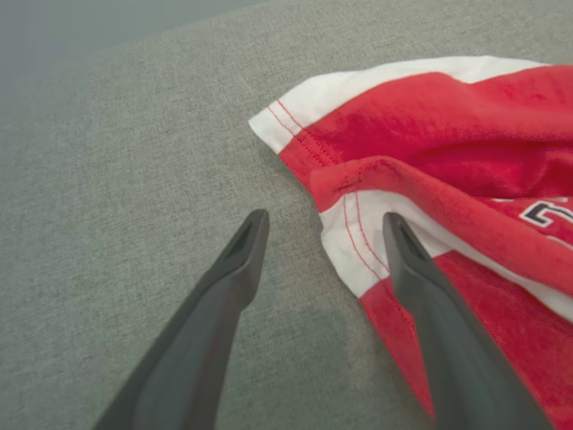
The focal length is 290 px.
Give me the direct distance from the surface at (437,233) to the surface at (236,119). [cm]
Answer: They're about 12.0 cm apart.
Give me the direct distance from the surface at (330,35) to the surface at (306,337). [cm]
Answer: They're about 18.2 cm apart.
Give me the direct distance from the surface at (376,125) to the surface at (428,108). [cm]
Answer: They're about 2.1 cm apart.
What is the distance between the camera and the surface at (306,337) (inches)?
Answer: I'd say 4.8 in.
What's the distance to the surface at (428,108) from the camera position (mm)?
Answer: That's 110 mm.
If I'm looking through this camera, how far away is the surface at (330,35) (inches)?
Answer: The surface at (330,35) sits about 7.3 in away.
